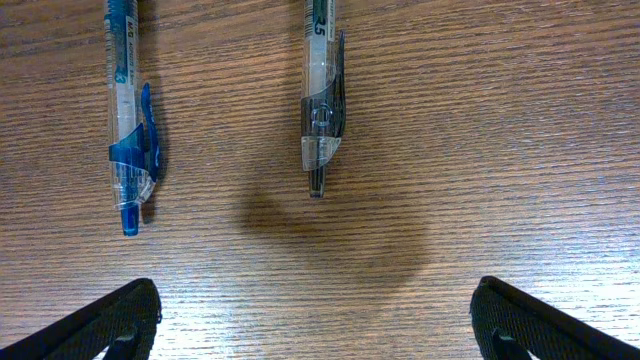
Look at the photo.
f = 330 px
**Question:** Along the viewing direction, how far away is the spot at pixel (468, 230)?
**Answer:** 4.4 inches

**Question:** How far is the spot at pixel (108, 158) from where the picture was taken?
**Answer:** 4.9 inches

**Question:** Report the depth value at the spot at pixel (208, 182).
**Answer:** 4.8 inches

**Question:** depth from camera for the spot at pixel (149, 245)
**Answer:** 4.9 inches

**Question:** From the spot at pixel (208, 182), how far is the spot at pixel (138, 258)?
**Answer:** 1.7 inches

**Question:** How long would a straight line from the spot at pixel (108, 158) to the spot at pixel (106, 195) be?
**Answer:** 0.6 inches

